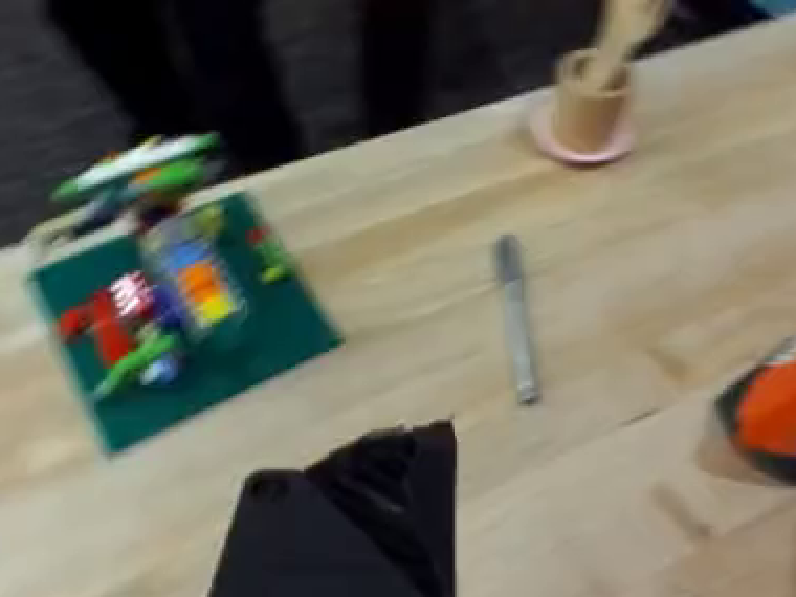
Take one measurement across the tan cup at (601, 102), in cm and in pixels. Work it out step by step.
Physical size ≈ 5.3 cm
Opposite edges: (557, 99), (626, 104)
Size in pixels = sqrt((626 - 557)^2 + (104 - 99)^2) = 69 px
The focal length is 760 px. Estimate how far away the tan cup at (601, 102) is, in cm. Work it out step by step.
Distance from the camera = focal length * physical size / size in pixels = 760 * 5.3 / 69 = 58.4 cm
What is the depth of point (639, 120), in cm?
66.5
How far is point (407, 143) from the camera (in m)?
0.628
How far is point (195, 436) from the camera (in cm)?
47.5
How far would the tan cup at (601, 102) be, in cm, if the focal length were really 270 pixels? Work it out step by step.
Distance from the camera = focal length * physical size / size in pixels = 270 * 5.3 / 69 = 20.7 cm
